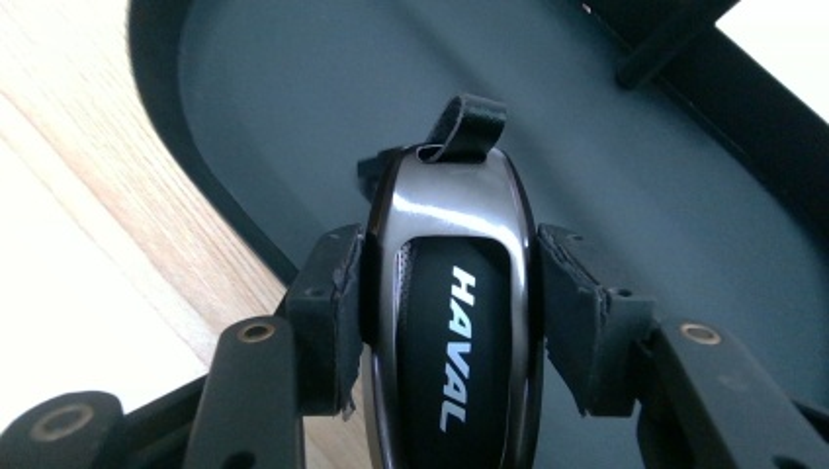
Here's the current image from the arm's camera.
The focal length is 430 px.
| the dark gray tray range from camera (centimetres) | 16.1 |
